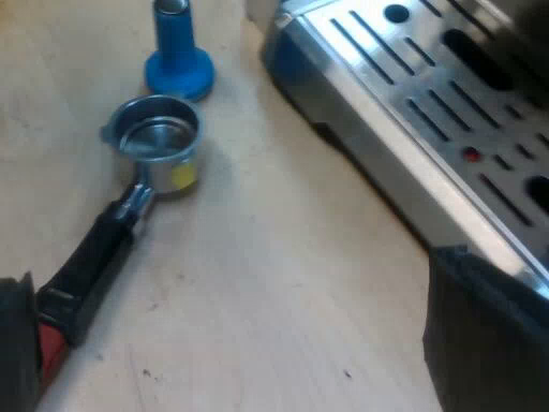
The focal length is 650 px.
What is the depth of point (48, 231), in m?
0.402
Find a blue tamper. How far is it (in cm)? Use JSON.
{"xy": [180, 69], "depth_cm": 44.9}
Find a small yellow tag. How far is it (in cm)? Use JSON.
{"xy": [182, 175], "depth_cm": 39.3}
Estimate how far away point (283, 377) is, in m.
0.346
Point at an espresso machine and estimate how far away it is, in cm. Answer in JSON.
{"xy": [402, 14], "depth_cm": 43.2}
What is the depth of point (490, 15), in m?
0.429
